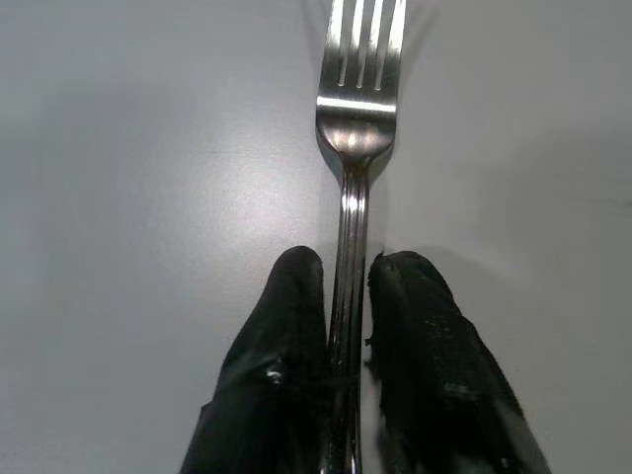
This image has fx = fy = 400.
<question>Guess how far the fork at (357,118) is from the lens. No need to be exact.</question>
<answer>About 0.11 m.</answer>
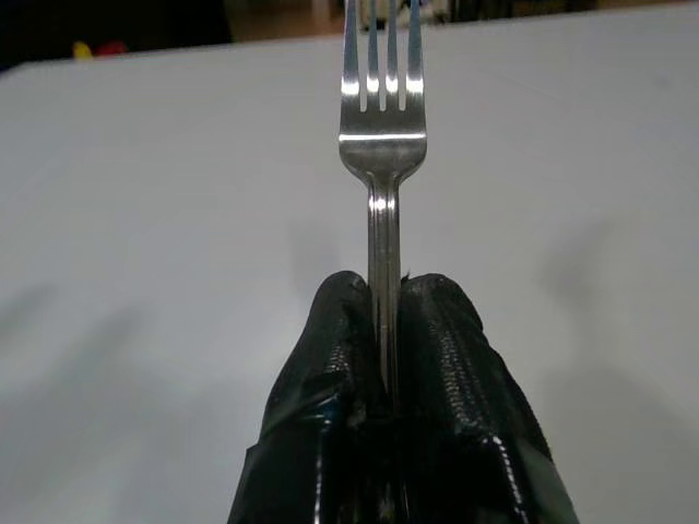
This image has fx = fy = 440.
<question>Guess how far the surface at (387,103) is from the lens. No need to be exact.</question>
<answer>About 0.12 m.</answer>
